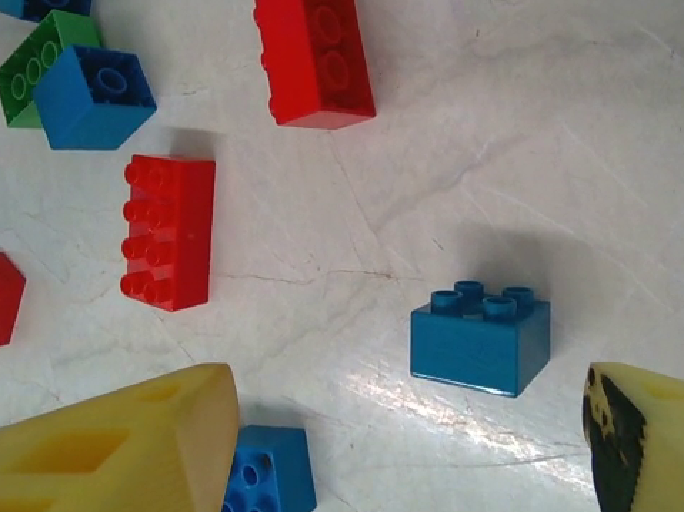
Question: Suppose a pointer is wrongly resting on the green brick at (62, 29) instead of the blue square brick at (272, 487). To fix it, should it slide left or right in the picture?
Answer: Right.

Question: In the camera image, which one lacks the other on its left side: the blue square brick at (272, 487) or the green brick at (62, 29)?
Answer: The green brick.

